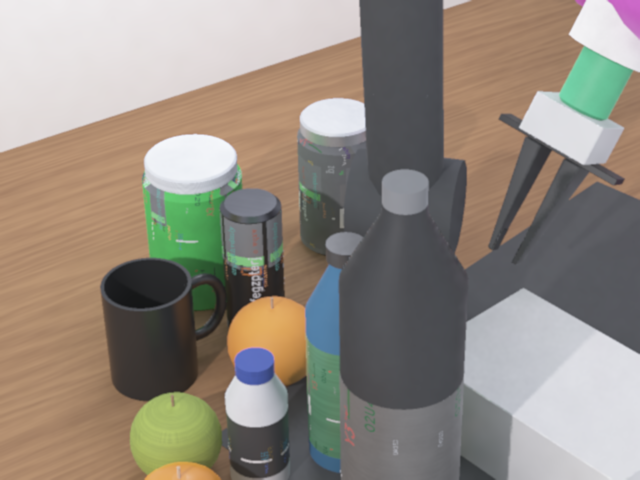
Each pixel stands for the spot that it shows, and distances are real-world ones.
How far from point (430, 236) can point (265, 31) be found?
32.21 inches

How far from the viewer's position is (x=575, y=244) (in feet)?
4.76

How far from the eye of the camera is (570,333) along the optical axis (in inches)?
47.72

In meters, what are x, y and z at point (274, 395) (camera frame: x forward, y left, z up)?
(1.132, 0.035, -0.118)

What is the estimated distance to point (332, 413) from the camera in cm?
115.7

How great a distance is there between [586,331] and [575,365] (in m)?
0.05

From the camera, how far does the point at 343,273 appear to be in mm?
1006

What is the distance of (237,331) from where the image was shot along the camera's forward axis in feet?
4.09

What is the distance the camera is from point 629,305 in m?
1.37

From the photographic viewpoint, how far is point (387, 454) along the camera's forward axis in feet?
3.42

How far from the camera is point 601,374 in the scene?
1168mm

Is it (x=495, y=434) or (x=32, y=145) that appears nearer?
(x=495, y=434)

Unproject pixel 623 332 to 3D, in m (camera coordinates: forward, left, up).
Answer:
(1.334, -0.272, -0.083)

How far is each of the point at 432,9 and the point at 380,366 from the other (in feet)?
0.93

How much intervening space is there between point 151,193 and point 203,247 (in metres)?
0.07

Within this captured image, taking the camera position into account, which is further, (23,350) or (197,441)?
(23,350)

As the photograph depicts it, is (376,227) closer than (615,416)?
Yes
